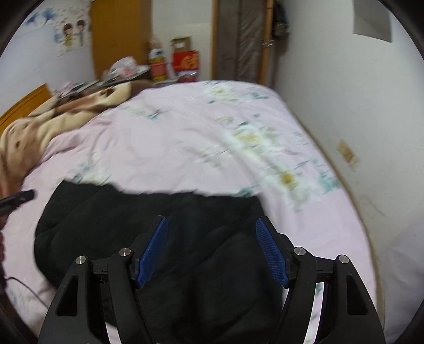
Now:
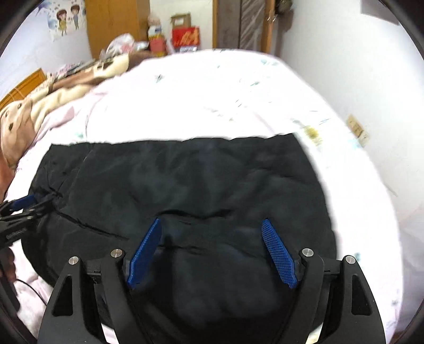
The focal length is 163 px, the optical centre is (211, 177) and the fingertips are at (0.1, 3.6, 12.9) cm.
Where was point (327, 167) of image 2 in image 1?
[297, 211]
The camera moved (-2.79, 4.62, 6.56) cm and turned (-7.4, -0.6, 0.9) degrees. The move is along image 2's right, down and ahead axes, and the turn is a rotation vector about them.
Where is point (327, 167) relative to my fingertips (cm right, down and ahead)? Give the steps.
Match in image 1: (297, 211)
Lens distortion: too large to triangulate
Depth ≈ 24.1 cm
Right of the camera ≈ 21.2 cm
Down from the camera ≈ -1.8 cm
Offset = (right, down, depth) − fingertips = (21.2, -1.8, 24.1) − (0.1, 3.6, 12.9) = (21.1, -5.4, 11.2) cm
Is that point where the fingertips would close? no
